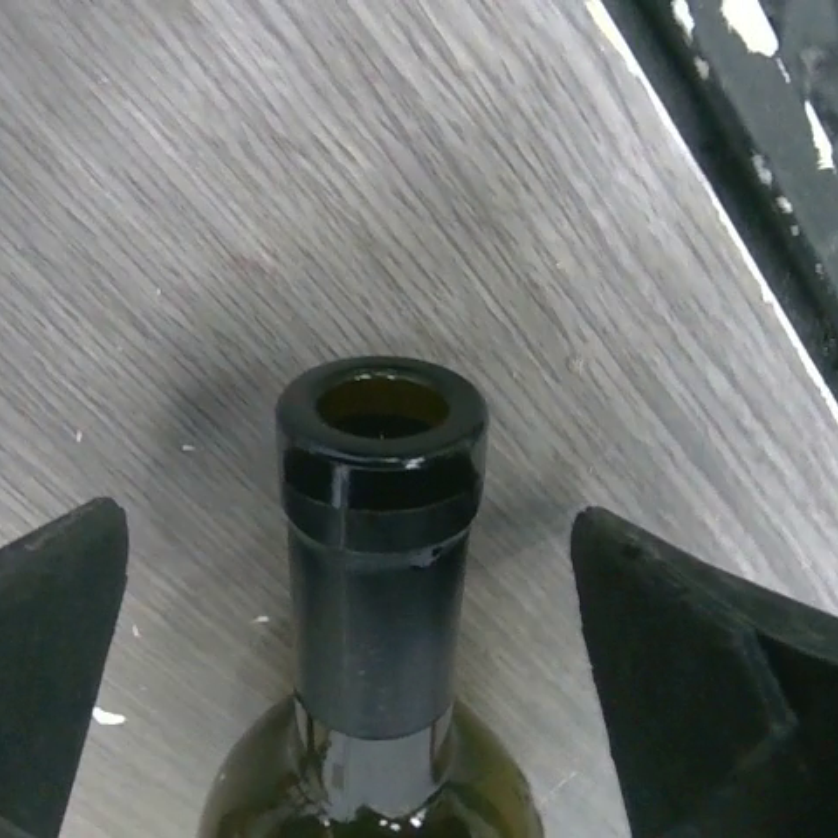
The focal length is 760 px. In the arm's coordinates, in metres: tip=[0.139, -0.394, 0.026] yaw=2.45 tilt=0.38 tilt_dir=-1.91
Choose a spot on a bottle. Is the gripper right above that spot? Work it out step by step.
Bottle: pixel (367, 760)
Where the gripper would land: (346, 514)
Gap right in the image ≈ 0.009 m
Gap up in the image ≈ -0.023 m
Image right, in the arm's axes = (cos(yaw), sin(yaw)) = (cos(2.45), sin(2.45)) = (-0.770, 0.638)
Image up, in the arm's axes = (-sin(yaw), cos(yaw)) = (-0.638, -0.770)
Move = gap right * image right + gap up * image up = 0.009 * (-0.770, 0.638) + (-0.023) * (-0.638, -0.770) = (0.008, 0.023) m
Target = tip + move = (0.139, -0.394) + (0.008, 0.023) = (0.147, -0.371) m
Distance to move = sqrt(0.008^2 + 0.023^2) = 0.024 m
Lined up (within 0.02 m)? 0.024 >= 0.02, so no
